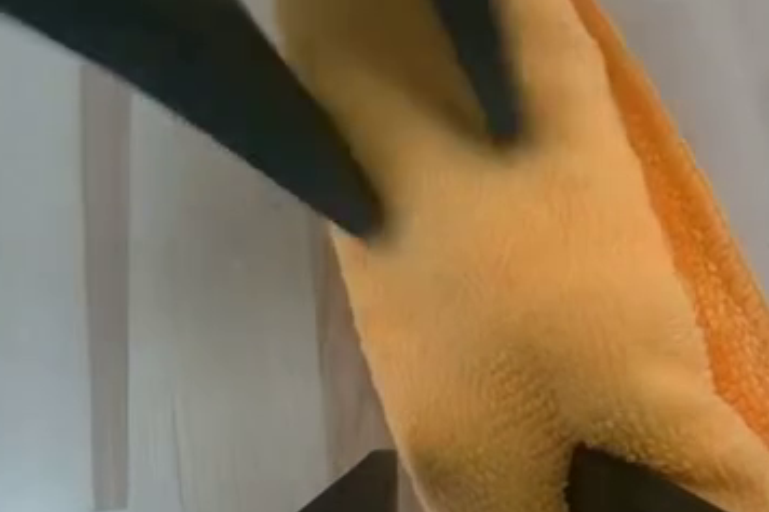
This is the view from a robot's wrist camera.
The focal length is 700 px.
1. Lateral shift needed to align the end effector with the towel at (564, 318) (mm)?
Right: 12 mm
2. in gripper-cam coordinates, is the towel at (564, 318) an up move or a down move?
Up
